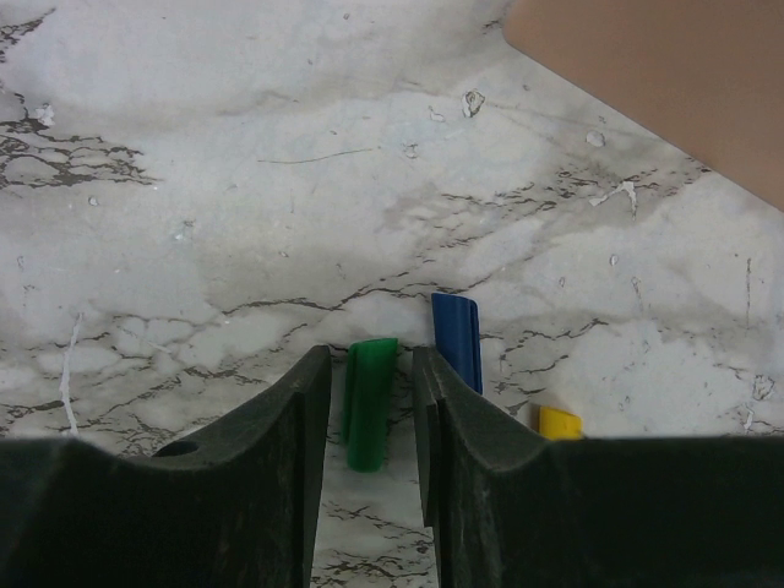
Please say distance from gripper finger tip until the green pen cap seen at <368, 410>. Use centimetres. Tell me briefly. Something like 1.8 cm.
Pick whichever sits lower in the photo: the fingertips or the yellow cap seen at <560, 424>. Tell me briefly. The yellow cap seen at <560, 424> is lower in the photo.
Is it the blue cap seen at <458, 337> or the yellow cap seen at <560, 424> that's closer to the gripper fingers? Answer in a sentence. Closest is the blue cap.
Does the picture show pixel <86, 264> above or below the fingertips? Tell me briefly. Pixel <86, 264> appears above the fingertips in the picture.
